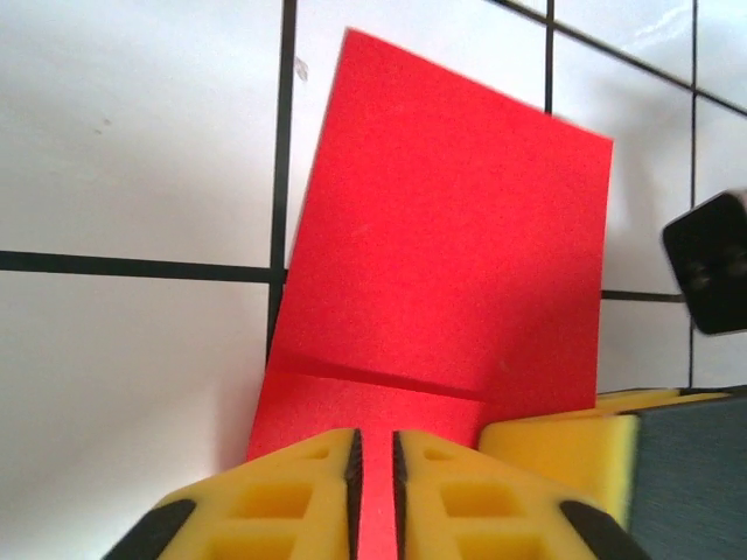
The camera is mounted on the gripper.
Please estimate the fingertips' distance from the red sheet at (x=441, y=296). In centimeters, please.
About 6 cm.
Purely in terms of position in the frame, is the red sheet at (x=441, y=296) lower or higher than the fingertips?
Higher.
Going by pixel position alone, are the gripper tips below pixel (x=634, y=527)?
No.
